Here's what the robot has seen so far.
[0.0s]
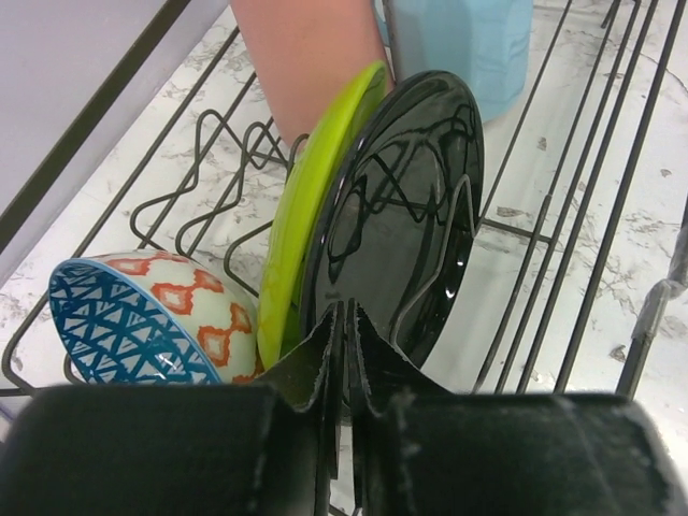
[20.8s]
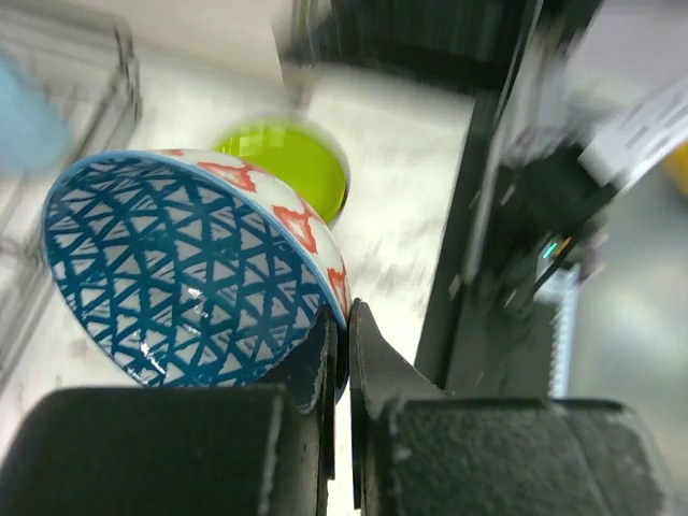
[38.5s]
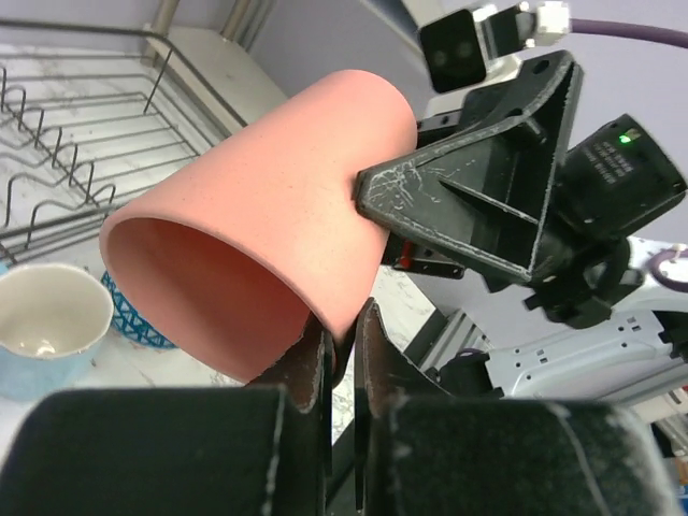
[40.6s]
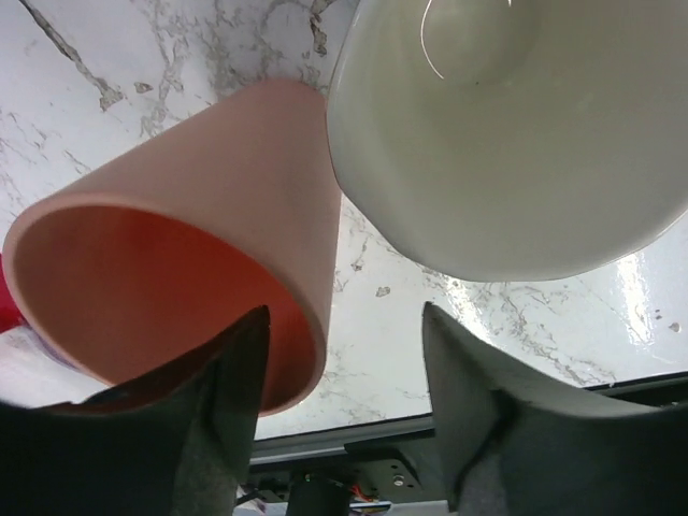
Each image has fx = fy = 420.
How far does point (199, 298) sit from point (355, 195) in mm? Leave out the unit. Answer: 94
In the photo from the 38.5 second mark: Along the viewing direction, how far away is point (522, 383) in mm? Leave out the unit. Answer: 503
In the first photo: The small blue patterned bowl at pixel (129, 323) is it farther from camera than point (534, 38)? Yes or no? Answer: No
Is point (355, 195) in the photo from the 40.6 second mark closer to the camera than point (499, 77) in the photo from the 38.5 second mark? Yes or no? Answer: Yes
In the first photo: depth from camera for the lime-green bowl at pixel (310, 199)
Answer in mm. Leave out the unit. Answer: 128
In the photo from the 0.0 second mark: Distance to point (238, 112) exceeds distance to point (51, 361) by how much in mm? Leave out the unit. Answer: 52
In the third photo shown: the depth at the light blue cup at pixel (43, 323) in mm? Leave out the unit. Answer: 358
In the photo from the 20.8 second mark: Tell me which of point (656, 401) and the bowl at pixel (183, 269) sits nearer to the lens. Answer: bowl at pixel (183, 269)
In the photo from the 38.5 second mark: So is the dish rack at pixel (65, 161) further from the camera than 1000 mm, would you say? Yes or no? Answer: No
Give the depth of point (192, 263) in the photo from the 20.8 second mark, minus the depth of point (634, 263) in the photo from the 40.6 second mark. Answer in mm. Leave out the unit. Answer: -46
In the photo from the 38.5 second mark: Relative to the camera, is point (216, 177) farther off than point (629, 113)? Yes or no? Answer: No
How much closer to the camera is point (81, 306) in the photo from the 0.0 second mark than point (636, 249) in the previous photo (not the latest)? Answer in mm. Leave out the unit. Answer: 128
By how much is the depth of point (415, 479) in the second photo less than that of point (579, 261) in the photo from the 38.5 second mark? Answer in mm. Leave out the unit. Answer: 255
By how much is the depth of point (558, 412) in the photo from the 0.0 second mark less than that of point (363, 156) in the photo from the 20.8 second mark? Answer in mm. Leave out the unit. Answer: 477
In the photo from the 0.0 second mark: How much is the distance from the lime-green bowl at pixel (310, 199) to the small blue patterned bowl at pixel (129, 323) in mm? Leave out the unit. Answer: 162
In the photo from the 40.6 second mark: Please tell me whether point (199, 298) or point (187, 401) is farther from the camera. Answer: point (199, 298)
